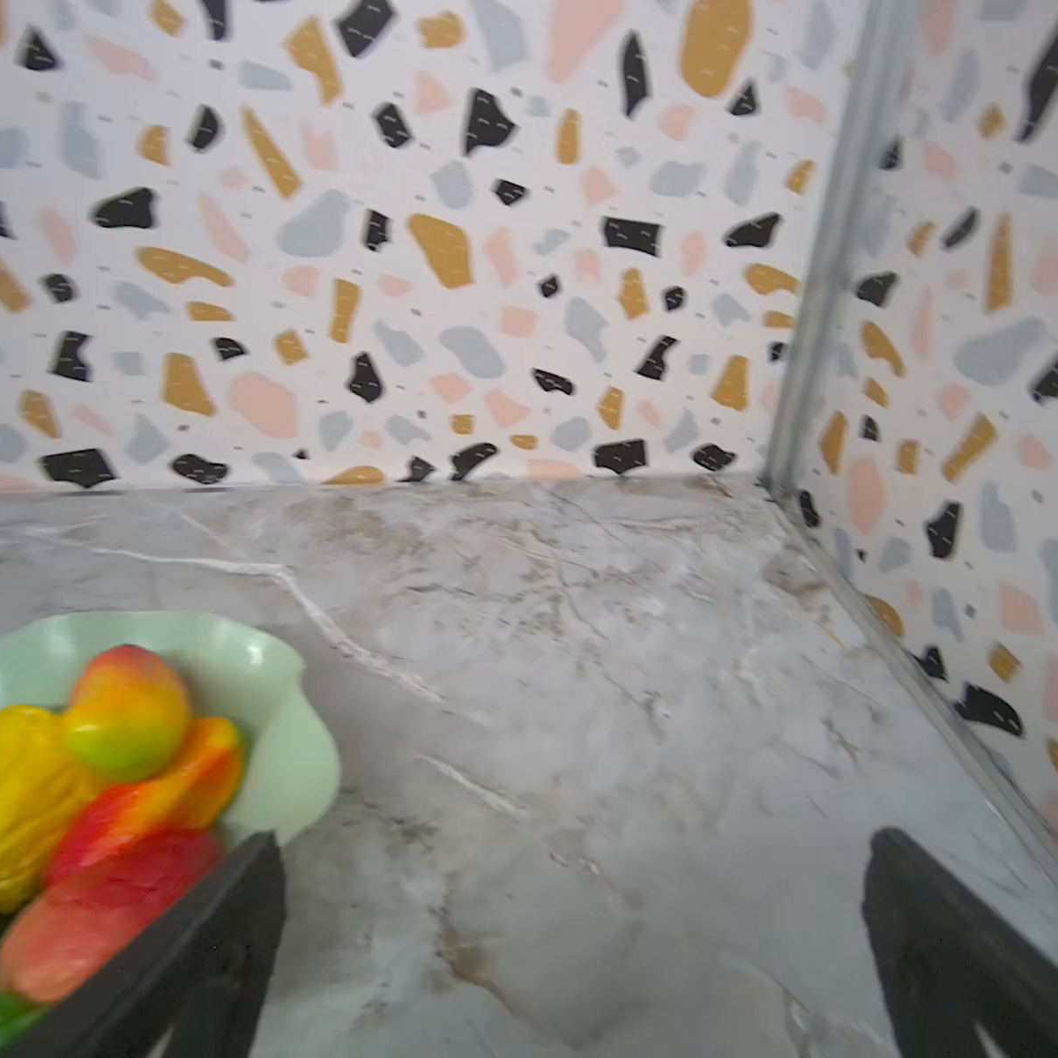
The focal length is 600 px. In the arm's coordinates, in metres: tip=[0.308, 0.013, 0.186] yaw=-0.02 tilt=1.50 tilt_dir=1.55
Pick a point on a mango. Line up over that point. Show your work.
Mango: at (128, 711)
Going straight down, the gripper lands: below the image
Error right in the image ≈ -0.173 m
Error up in the image ≈ 0.113 m
Image right, in the arm's axes = (cos(yaw), sin(yaw)) = (cos(-0.02), sin(-0.02)) = (1.000, -0.020)
Image up, in the arm's axes = (-sin(yaw), cos(yaw)) = (0.020, 1.000)
Move = error right × image right + error up × image up = -0.173 × (1.000, -0.020) + 0.113 × (0.020, 1.000) = (-0.171, 0.116) m
New position = tip + move = (0.308, 0.013) + (-0.171, 0.116) = (0.137, 0.129) m
Length of the move = √((-0.171)² + 0.116²) = 0.207 m
Lined up before the move (within 0.02 m)? 0.207 ≥ 0.02, so no
